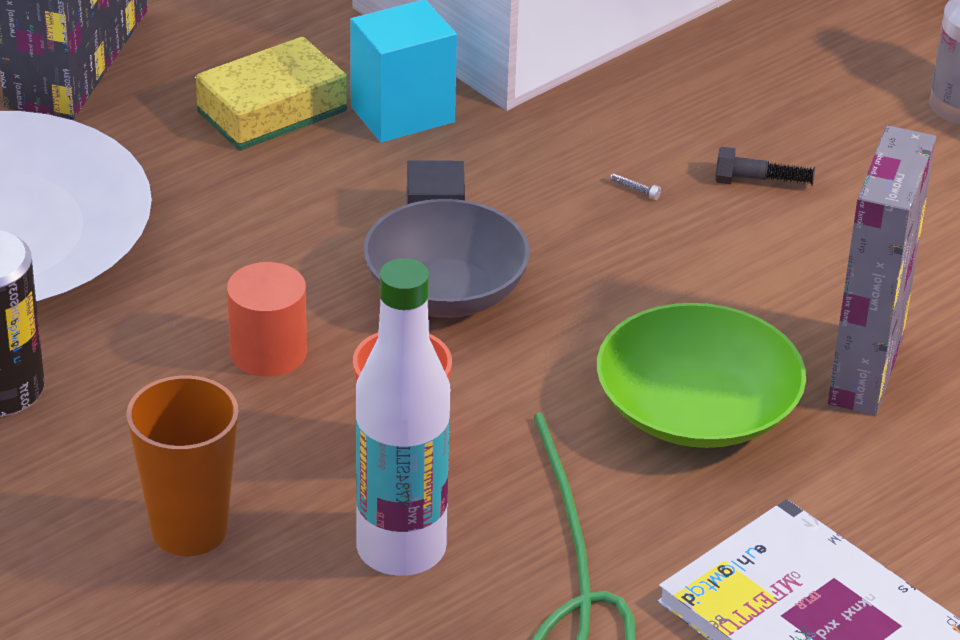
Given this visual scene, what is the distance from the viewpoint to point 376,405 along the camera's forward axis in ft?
5.539

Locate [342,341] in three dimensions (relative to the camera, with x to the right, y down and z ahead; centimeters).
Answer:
(-10.0, 1.6, 195.7)

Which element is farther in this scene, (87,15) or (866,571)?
(87,15)

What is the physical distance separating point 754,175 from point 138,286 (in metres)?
0.489

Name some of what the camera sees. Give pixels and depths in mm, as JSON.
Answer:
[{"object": "bottle", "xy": [402, 432], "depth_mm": 1693}, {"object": "sponge", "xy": [271, 93], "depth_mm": 2133}]

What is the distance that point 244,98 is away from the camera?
2.127 m

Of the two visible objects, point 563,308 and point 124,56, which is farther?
point 124,56

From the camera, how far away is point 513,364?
6.373 feet

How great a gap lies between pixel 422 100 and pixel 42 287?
14.03 inches

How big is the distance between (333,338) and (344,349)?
0.015 metres

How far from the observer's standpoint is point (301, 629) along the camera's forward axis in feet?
5.689

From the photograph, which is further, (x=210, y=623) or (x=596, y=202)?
(x=596, y=202)

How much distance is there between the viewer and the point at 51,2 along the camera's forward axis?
2092 mm

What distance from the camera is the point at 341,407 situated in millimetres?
1902

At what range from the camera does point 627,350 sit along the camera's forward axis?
6.321 feet

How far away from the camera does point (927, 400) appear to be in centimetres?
192.4

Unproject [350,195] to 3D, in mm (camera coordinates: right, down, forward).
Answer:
(-101, -97, 2094)

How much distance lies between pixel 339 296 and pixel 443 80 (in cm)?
23.7
